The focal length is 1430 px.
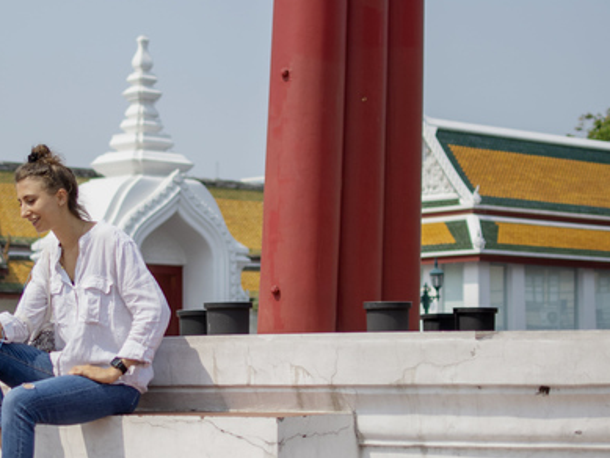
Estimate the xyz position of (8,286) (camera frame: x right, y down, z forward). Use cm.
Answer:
(-723, 140, 3446)

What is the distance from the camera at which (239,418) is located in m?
4.83

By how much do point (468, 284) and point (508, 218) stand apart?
7.72 feet

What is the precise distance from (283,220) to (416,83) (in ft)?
3.84

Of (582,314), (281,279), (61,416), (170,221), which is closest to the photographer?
(61,416)

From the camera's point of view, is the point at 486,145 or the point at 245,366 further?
the point at 486,145

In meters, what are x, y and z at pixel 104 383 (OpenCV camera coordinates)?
(-0.71, 0.55, 5.04)

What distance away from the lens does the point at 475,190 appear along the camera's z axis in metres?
35.6

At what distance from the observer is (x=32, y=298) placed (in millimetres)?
5410

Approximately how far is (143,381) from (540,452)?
1.43 metres

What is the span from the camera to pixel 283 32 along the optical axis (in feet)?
25.3

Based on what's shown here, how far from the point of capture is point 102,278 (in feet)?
17.1

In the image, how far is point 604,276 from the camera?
1482 inches

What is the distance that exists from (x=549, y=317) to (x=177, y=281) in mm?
18296

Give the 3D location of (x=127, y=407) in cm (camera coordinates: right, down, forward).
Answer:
(-64, 65, 516)

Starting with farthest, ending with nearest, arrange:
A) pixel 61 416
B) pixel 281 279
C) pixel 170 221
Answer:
pixel 170 221 > pixel 281 279 > pixel 61 416

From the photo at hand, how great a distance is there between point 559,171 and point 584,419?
34.6 m

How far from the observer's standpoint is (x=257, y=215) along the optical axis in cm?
3963

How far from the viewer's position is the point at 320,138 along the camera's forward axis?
752 centimetres

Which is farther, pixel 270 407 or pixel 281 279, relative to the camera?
pixel 281 279

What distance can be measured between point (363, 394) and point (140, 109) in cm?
1246

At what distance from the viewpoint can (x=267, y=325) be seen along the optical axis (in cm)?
781

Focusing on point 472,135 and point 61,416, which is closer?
point 61,416
